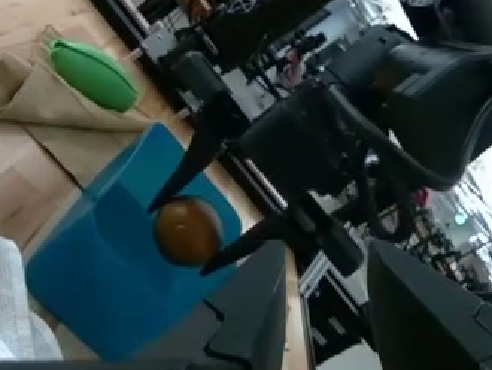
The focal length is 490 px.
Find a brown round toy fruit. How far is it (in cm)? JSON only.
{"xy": [187, 220], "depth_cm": 29.1}
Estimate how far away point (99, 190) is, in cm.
30.8
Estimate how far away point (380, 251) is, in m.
0.100
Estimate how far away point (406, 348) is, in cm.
8.2
